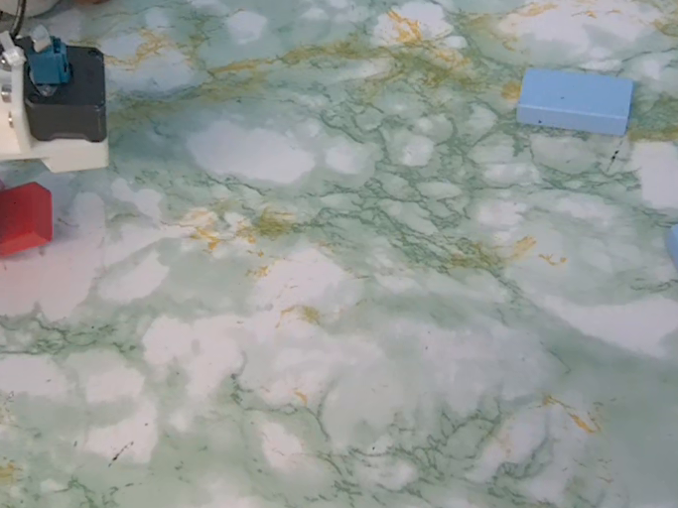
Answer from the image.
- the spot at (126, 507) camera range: 307 millimeters
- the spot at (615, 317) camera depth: 316 millimeters
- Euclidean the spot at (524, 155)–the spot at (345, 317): 134 millimeters
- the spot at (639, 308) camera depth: 316 millimeters
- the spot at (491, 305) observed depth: 329 millimeters
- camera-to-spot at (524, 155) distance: 373 millimeters
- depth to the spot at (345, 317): 339 millimeters
